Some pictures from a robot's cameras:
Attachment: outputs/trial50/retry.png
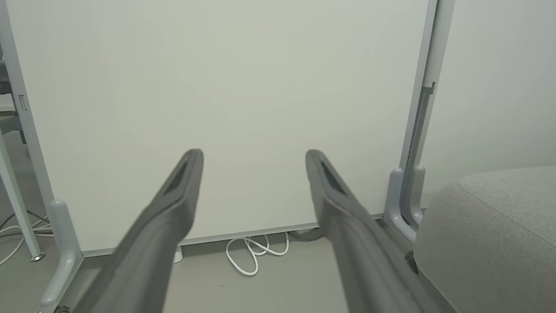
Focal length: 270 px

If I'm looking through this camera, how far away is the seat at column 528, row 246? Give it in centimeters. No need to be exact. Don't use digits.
Forty-four centimetres
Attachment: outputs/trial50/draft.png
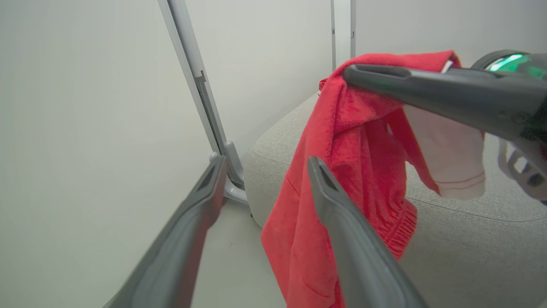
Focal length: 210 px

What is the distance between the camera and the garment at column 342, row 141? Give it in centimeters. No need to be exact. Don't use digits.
Eleven centimetres
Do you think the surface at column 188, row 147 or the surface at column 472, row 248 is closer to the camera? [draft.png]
The surface at column 472, row 248
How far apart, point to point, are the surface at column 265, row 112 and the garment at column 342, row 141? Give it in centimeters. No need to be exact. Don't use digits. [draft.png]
Eighty-four centimetres
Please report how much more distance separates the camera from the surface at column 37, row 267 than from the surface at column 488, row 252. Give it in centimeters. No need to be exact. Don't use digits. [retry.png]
Twenty-eight centimetres
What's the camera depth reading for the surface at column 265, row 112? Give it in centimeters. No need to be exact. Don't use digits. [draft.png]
Ninety-four centimetres
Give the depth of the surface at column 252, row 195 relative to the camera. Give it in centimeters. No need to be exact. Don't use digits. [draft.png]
Fifty-three centimetres
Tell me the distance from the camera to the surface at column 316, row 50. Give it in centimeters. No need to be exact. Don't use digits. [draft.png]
One hundred twenty-three centimetres
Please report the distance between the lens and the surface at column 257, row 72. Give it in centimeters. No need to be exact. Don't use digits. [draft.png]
Eighty-five centimetres
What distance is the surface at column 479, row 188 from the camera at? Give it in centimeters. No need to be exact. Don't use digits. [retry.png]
Fifty-six centimetres
